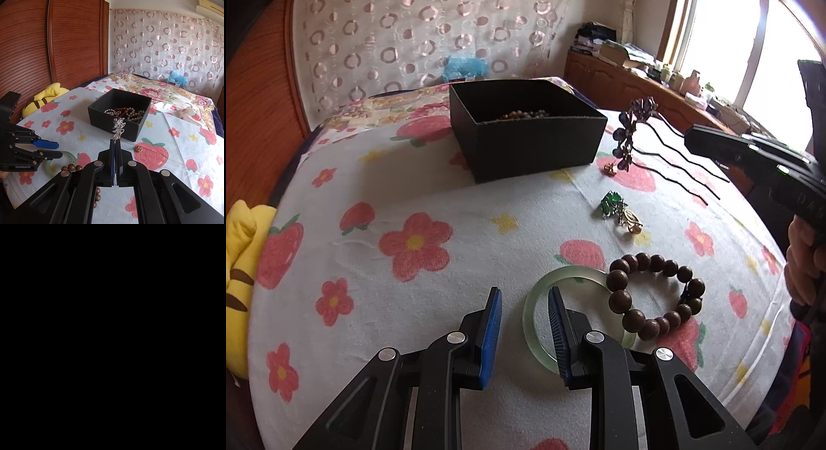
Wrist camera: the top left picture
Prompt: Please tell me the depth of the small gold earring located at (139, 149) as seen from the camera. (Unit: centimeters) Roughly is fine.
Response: Approx. 22 cm.

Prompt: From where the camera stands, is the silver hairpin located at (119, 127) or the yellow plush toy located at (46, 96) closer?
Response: The silver hairpin.

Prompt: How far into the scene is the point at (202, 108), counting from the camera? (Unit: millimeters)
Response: Approx. 841 mm.

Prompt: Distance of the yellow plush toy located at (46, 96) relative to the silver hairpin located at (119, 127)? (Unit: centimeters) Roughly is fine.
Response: Approx. 62 cm.

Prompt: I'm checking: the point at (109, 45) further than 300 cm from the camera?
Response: No.

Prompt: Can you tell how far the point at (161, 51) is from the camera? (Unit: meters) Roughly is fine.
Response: Approx. 1.56 m.

